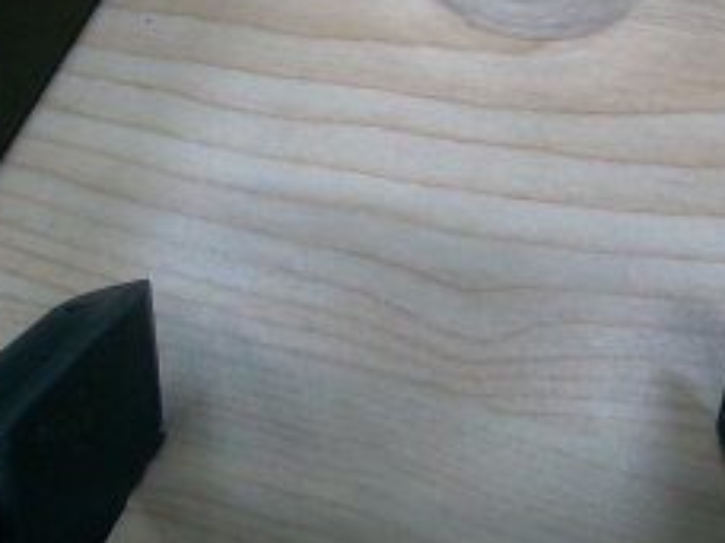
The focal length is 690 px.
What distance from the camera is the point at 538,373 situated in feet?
0.340

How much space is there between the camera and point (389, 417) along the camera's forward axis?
3.96 inches

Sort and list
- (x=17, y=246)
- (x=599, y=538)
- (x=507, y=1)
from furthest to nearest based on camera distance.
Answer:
1. (x=507, y=1)
2. (x=17, y=246)
3. (x=599, y=538)

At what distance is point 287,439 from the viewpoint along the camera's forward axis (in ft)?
0.325

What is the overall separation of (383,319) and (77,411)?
0.051 m

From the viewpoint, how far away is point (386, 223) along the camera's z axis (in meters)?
0.117

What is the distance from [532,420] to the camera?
100 mm

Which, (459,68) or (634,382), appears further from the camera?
(459,68)

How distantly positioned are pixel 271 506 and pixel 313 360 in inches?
0.88

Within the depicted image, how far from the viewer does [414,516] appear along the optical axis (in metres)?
0.094

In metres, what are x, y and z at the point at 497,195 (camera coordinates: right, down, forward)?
(0.023, -0.013, 0.119)

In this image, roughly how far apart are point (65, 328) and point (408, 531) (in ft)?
0.169

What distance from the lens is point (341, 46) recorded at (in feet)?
0.450

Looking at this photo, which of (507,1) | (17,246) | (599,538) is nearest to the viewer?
(599,538)

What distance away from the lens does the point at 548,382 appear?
10.3 cm

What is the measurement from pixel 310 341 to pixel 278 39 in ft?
0.216

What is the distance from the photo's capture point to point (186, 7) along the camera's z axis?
143mm

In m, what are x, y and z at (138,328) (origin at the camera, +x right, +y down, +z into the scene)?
(-0.027, 0.007, 0.083)

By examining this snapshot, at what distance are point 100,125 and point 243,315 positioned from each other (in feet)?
0.161

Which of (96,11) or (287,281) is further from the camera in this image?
(96,11)

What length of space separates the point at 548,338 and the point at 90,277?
74 mm

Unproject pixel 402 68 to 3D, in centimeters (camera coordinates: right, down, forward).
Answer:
(0.8, -3.9, 13.4)

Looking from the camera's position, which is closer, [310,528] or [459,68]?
[310,528]
